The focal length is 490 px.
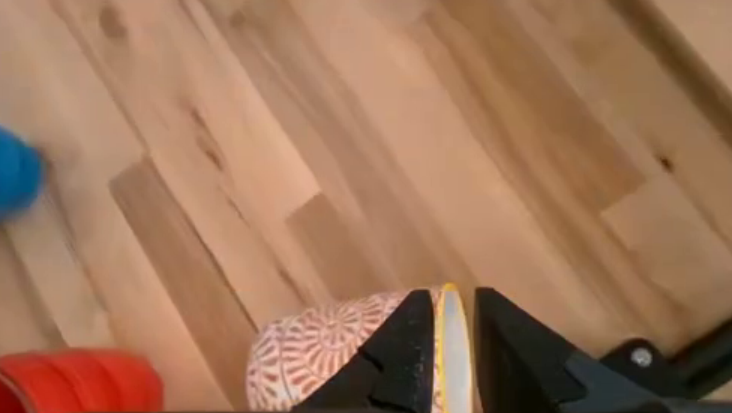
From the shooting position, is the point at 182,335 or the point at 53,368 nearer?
the point at 53,368

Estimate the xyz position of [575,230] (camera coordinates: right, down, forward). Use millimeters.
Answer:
(125, 14, 280)

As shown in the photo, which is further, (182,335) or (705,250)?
(182,335)

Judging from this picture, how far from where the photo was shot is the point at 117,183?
14.47 inches

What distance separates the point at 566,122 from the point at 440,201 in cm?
9.0

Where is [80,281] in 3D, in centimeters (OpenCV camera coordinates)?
(-20.7, 5.5, 36.7)

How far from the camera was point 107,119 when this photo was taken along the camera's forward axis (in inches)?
14.79

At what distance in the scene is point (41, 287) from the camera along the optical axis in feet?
1.232

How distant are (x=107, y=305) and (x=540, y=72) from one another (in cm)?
33.6

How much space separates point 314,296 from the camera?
0.319 m

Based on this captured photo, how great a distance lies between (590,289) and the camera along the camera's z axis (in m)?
0.274

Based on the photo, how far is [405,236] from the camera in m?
0.307

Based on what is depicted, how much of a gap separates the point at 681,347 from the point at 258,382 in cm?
23.4

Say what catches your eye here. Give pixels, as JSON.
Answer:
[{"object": "pink mug", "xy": [345, 352]}]

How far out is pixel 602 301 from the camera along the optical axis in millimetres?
272

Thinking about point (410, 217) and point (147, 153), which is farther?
point (147, 153)

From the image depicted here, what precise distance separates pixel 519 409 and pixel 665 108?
26.9cm

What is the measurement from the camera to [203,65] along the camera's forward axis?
14.14 inches
